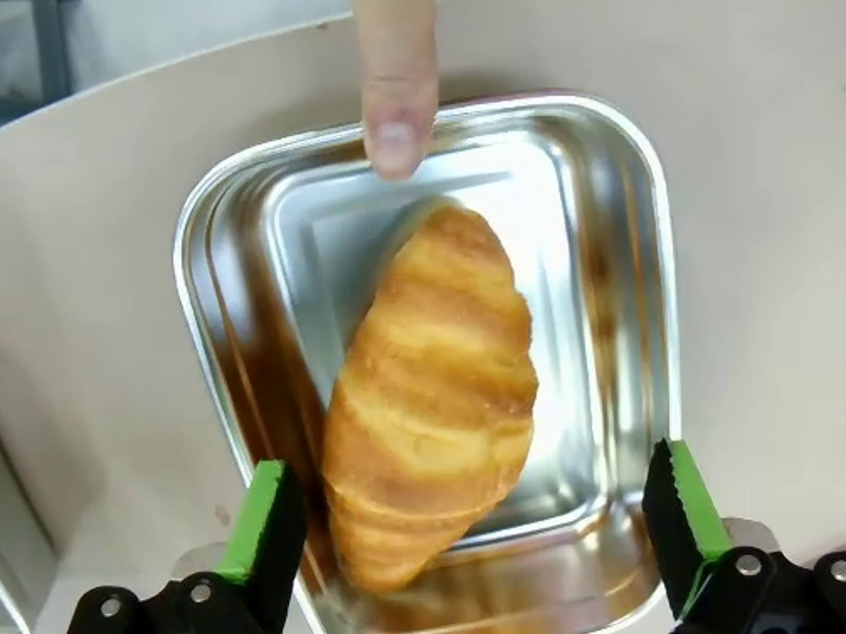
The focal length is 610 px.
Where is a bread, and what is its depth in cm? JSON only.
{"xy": [428, 389], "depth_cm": 17.4}
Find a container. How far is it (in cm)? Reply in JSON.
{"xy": [621, 195], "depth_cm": 16.6}
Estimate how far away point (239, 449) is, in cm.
16.6
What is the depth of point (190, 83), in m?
0.18
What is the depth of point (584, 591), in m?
0.21
